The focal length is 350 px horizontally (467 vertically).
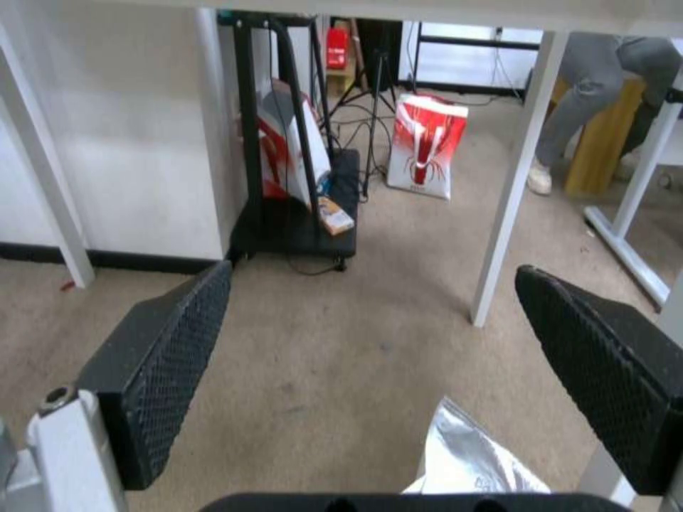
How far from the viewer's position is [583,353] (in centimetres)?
9.1

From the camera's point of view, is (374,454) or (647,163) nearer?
(374,454)

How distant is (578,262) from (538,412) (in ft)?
2.192

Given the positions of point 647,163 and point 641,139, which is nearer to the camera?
point 647,163

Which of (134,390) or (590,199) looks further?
(590,199)

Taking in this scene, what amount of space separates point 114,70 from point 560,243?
157.1 cm

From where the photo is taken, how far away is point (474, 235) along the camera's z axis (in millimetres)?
1381

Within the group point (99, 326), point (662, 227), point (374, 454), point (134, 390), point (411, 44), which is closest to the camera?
point (134, 390)

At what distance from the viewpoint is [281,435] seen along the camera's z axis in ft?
2.549

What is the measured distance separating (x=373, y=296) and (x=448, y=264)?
32.3 cm

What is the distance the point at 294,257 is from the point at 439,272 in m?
0.507

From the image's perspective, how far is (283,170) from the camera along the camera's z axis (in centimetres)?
120.2

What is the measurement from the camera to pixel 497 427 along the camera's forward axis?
805mm

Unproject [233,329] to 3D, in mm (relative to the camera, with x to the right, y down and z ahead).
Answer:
(-310, 154, 982)

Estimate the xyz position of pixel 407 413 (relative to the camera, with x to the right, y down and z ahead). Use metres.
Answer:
(0.155, 0.282, 0.832)

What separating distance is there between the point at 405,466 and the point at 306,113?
836 millimetres

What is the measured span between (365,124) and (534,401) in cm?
160.1

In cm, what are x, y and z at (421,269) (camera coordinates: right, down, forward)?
(27.7, 3.2, 121.9)

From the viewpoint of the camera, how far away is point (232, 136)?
112.0cm

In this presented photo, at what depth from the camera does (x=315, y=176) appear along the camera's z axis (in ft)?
4.008

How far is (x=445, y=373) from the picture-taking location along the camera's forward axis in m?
0.919

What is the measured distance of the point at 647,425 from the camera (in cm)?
7.2

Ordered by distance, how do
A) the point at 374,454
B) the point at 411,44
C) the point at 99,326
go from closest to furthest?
the point at 374,454 < the point at 99,326 < the point at 411,44
